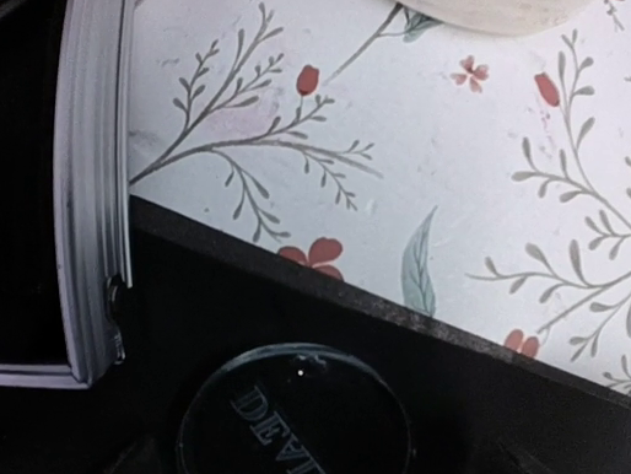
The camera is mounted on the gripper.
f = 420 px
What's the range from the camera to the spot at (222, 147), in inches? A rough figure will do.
4
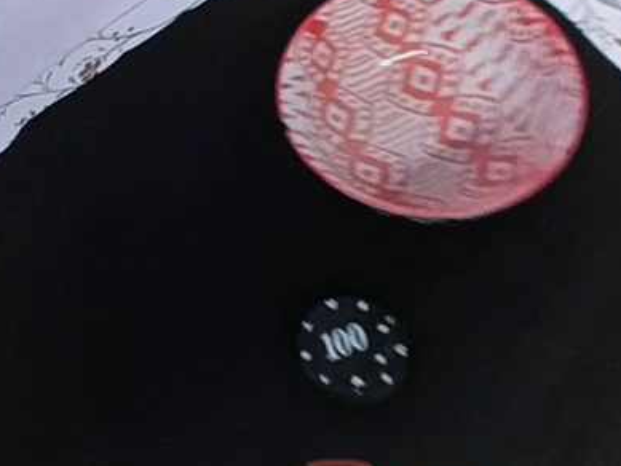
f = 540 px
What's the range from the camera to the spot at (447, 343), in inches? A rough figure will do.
8
